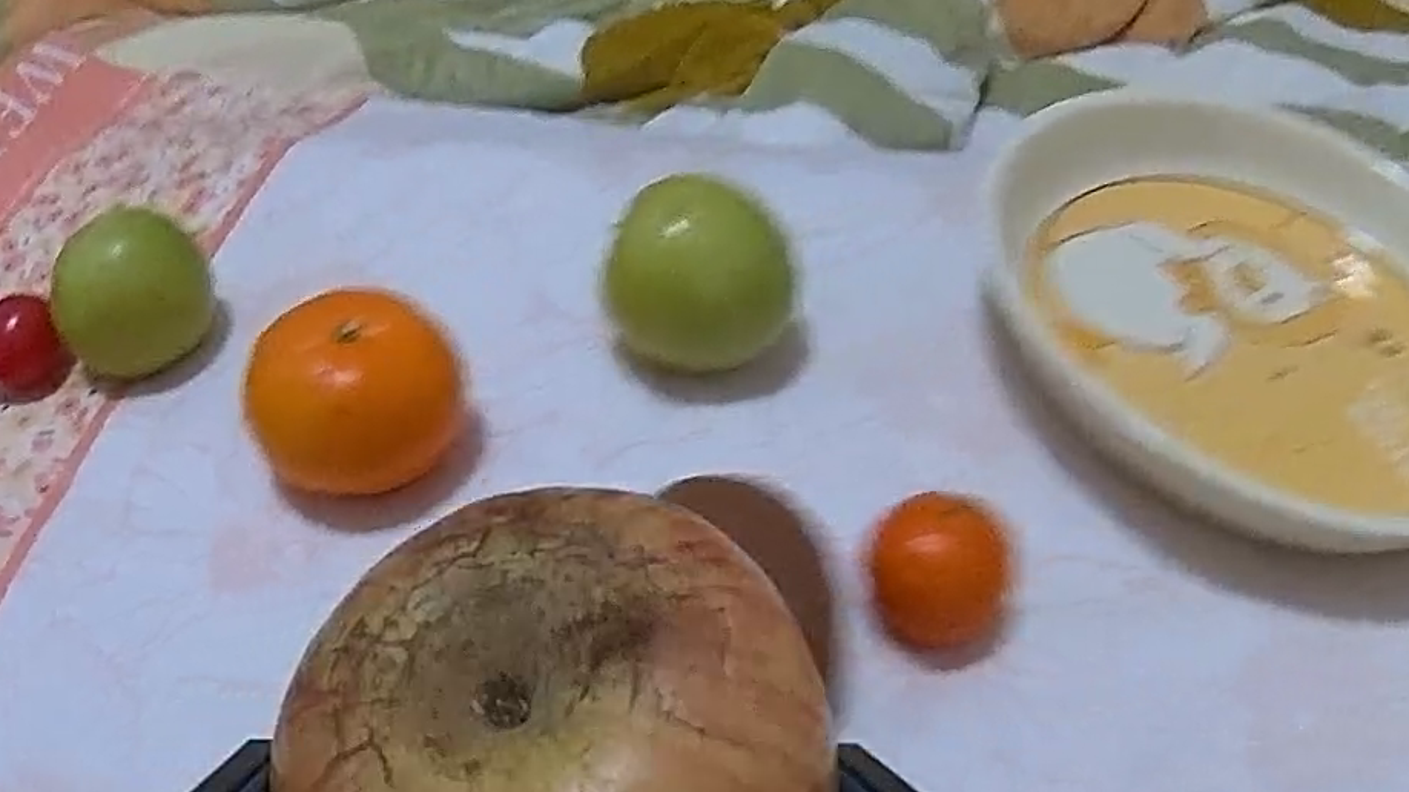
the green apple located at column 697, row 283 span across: 5.2 cm
